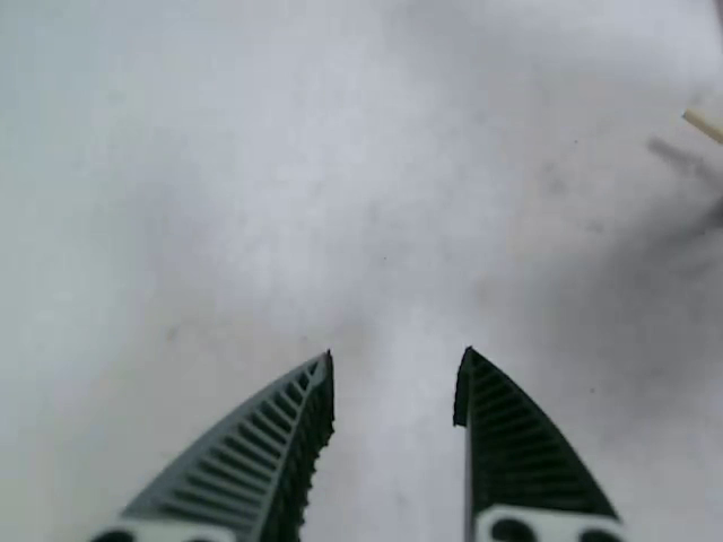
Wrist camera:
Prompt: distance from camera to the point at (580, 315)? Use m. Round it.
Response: Approx. 0.17 m.

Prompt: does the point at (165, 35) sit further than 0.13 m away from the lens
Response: Yes.

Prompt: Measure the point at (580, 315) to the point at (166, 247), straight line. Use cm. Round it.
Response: Approx. 15 cm.

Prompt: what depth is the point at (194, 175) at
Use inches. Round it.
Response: Approx. 8 in.

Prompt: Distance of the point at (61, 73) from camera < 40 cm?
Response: Yes.

